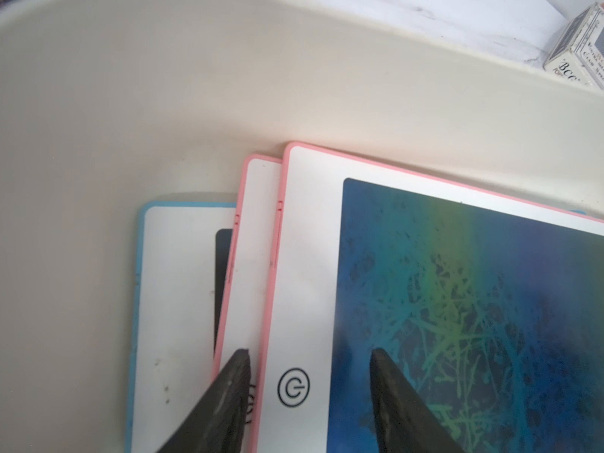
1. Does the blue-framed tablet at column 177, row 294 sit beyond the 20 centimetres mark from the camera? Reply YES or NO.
NO
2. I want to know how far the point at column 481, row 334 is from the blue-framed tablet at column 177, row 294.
14 centimetres
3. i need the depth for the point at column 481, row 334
12 centimetres
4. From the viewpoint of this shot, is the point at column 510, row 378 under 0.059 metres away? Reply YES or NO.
NO
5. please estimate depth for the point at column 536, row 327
13 centimetres
